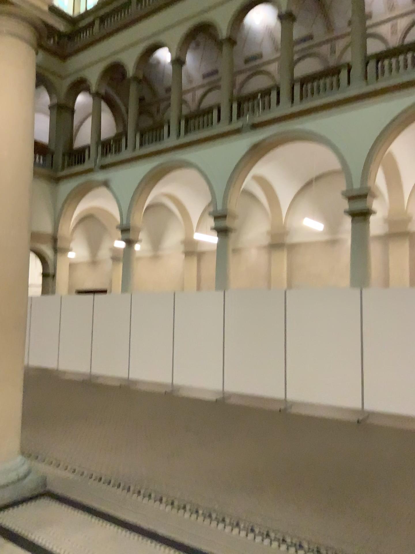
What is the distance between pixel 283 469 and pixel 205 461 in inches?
29.2

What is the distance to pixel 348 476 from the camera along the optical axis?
161 inches

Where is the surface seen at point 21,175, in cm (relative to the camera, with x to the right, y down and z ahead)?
(-163, -87, 404)

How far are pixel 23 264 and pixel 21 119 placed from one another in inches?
50.0

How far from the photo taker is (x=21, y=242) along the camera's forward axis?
13.1ft

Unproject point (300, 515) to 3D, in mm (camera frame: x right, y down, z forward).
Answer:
(713, 1855, 3586)

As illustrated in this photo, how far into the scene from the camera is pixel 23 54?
414 cm

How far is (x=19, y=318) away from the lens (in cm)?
396

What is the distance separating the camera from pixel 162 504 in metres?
3.73

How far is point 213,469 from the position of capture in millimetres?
4273

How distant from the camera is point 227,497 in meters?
3.82

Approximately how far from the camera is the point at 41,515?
11.4 ft

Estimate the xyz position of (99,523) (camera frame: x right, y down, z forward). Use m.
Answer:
(-0.82, 1.86, 3.47)

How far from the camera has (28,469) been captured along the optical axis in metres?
3.81
